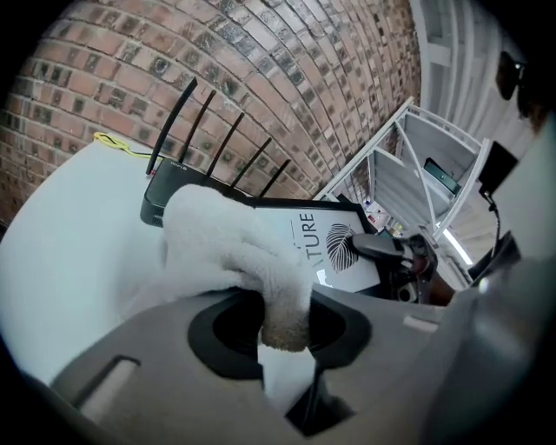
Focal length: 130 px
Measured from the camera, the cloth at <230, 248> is 8.2 centimetres away.
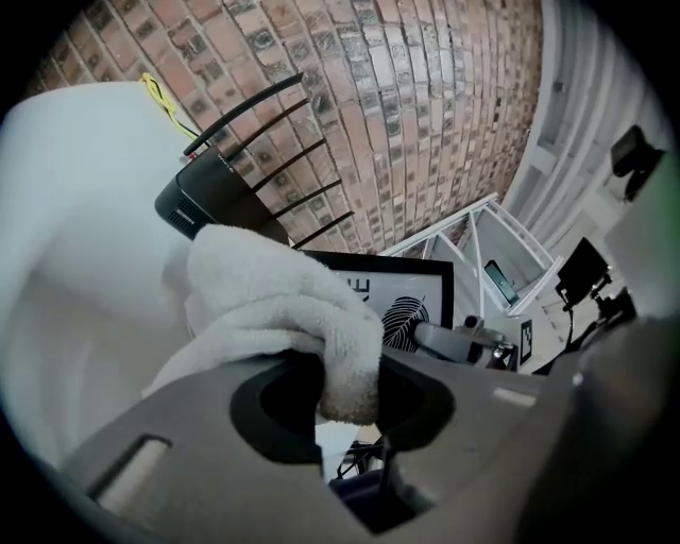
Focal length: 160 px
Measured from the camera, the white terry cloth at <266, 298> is 8.2 centimetres away.
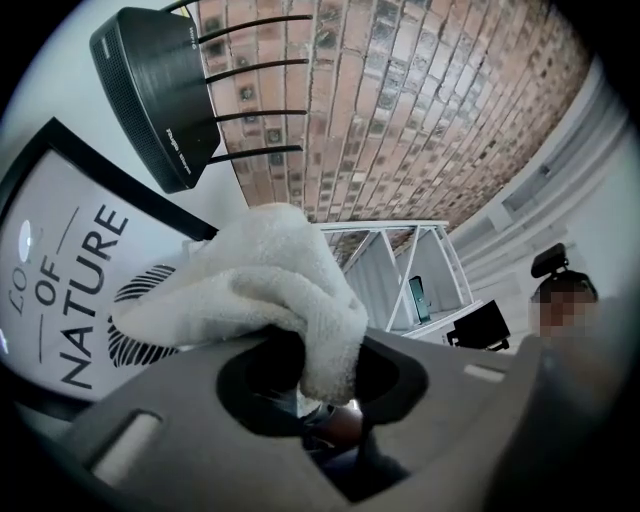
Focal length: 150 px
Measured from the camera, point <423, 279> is 103.2 centimetres away.
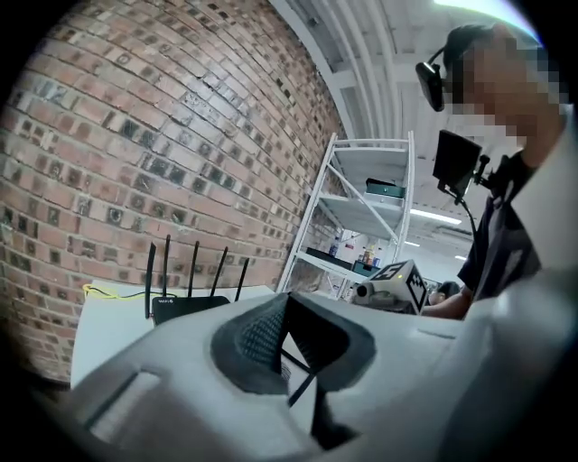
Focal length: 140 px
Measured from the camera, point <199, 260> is 47.1 centimetres away.
